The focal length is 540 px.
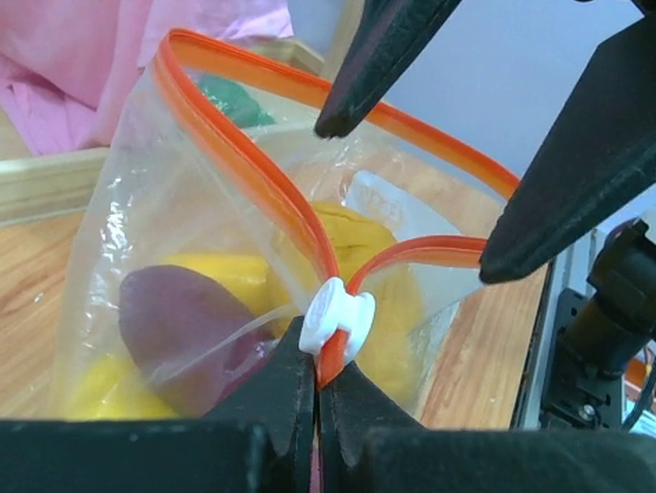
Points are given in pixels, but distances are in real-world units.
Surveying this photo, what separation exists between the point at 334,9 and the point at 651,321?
60.0 centimetres

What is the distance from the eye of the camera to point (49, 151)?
50.6 centimetres

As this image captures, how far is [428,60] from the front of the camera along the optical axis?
0.76 m

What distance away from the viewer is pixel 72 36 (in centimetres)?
49.6

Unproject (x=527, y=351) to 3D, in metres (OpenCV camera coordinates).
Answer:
(0.192, 0.101, 0.519)

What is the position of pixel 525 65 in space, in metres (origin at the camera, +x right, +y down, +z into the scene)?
(0.256, -0.234, 0.711)

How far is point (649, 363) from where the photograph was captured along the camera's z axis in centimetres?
53.1

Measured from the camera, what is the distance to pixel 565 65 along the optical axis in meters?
0.69

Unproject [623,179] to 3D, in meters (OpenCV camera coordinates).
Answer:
(0.052, -0.012, 0.095)

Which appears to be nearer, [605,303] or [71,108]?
[605,303]

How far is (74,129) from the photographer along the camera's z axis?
0.54m

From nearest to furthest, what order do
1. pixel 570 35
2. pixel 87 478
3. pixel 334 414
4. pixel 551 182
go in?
pixel 87 478 → pixel 334 414 → pixel 551 182 → pixel 570 35

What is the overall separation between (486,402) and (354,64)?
0.41m

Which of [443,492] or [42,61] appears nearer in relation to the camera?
[443,492]

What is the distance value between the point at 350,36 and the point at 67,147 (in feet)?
1.31

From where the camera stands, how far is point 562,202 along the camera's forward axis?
0.10 meters

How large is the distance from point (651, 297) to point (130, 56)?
0.45 meters

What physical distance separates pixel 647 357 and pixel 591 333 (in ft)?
0.29

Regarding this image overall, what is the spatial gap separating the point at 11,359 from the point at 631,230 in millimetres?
475

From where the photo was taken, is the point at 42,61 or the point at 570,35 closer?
the point at 42,61

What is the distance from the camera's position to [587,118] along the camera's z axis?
11.4 cm

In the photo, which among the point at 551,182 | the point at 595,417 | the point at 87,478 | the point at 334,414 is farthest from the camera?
the point at 595,417

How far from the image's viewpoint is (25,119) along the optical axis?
0.53m
